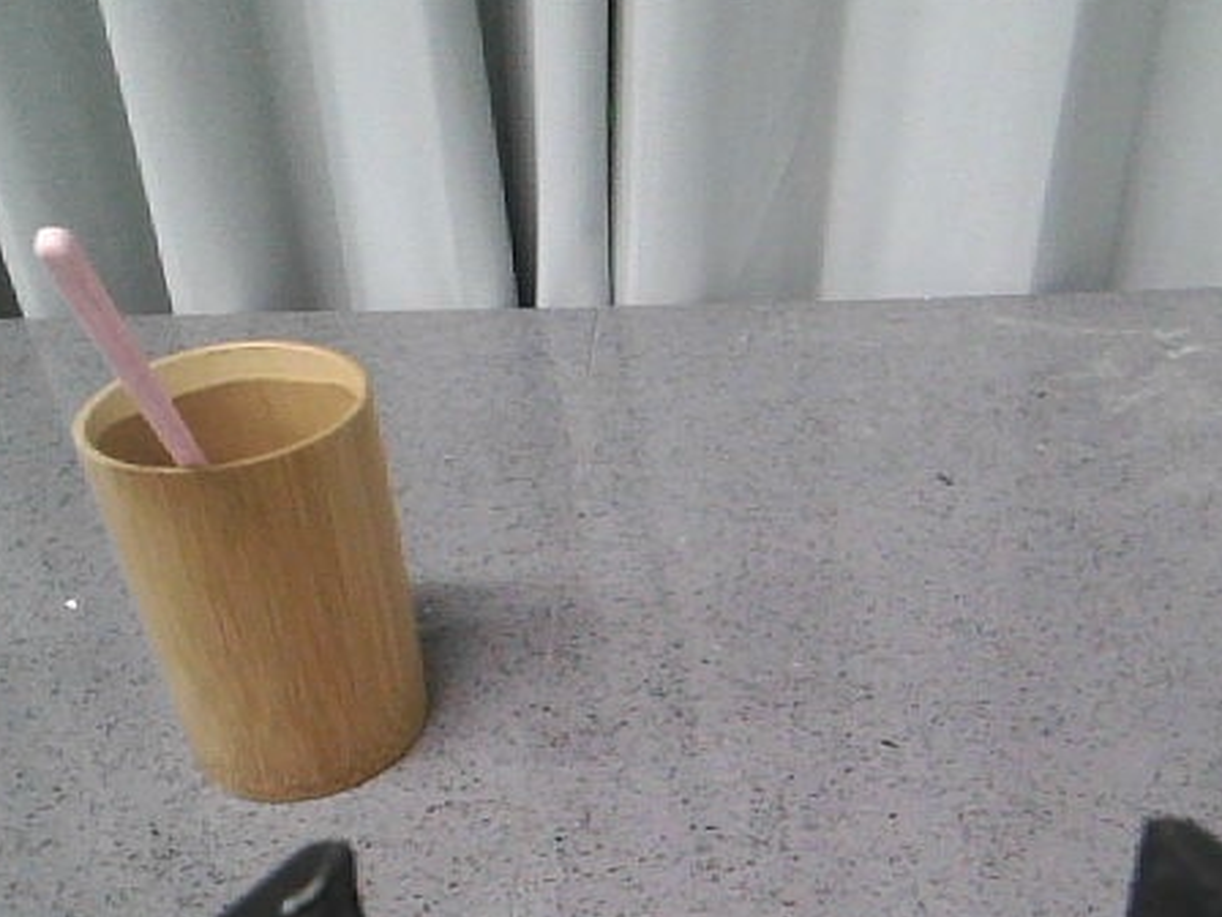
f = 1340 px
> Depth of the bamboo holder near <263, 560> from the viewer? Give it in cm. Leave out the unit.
38.6
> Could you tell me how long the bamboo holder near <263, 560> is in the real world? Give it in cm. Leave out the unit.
14.6
